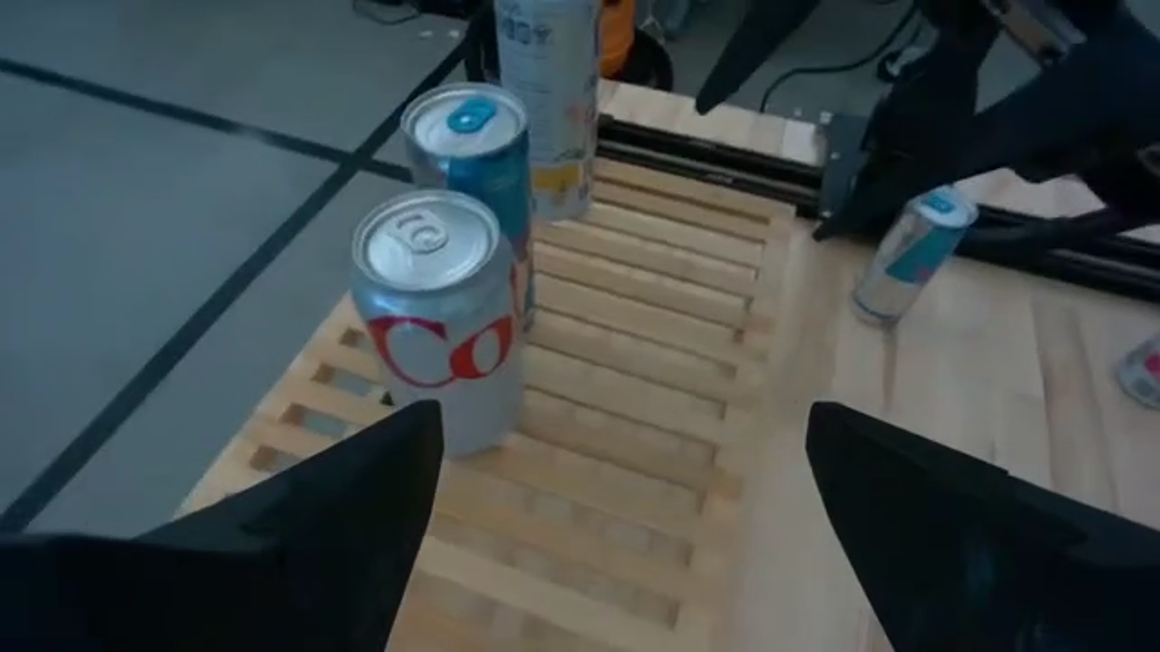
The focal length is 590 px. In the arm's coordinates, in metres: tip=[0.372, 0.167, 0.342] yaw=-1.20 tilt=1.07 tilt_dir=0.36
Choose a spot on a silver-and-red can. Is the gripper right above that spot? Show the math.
Silver-and-red can: pixel (441, 317)
Spot straight below the gripper: below the picture
Error right in the picture ≈ -0.060 m
Error up in the picture ≈ 0.083 m
Picture right, in the arm's axes = (cos(yaw), sin(yaw)) = (cos(-1.20), sin(-1.20)) = (0.362, -0.932)
Picture up, in the arm's axes = (-sin(yaw), cos(yaw)) = (0.932, 0.362)
Move = error right × picture right + error up × picture up = -0.060 × (0.362, -0.932) + 0.083 × (0.932, 0.362) = (0.056, 0.086) m
Goal = tip + move = (0.372, 0.167) + (0.056, 0.086) = (0.428, 0.253) m
Distance to move = √(0.056² + 0.086²) = 0.103 m
Lined up (within 0.02 m)? 0.103 ≥ 0.02, so no
